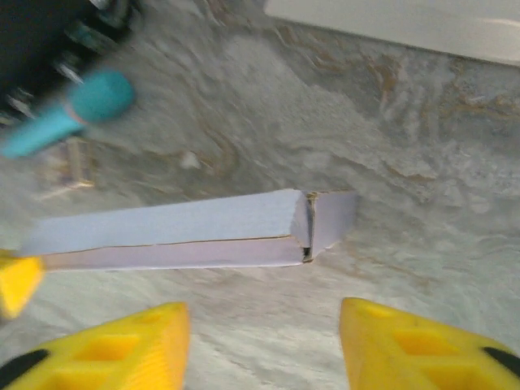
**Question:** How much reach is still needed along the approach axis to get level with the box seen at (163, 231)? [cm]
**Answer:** approx. 7 cm

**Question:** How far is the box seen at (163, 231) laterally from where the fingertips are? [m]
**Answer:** left by 0.05 m

